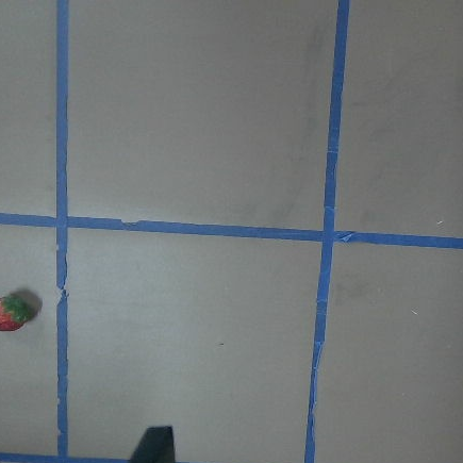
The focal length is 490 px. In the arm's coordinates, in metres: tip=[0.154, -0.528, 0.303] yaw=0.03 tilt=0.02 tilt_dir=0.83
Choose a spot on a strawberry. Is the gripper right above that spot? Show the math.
Strawberry: at (10, 313)
Going straight down, the gripper lands at: (296, 290)
Gap right in the image: about -0.253 m
Gap up in the image: about -0.010 m
Image right, in the arm's axes = (cos(yaw), sin(yaw)) = (cos(0.03), sin(0.03)) = (1.000, 0.030)
Image up, in the arm's axes = (-sin(yaw), cos(yaw)) = (-0.030, 1.000)
Move = gap right * image right + gap up * image up = -0.253 * (1.000, 0.030) + (-0.010) * (-0.030, 1.000) = (-0.253, -0.018) m
New position = tip + move = (0.154, -0.528) + (-0.253, -0.018) = (-0.099, -0.546) m
Length of the move = sqrt((-0.253)^2 + (-0.018)^2) = 0.254 m
Lined up (within 0.02 m)? 0.254 >= 0.02, so no
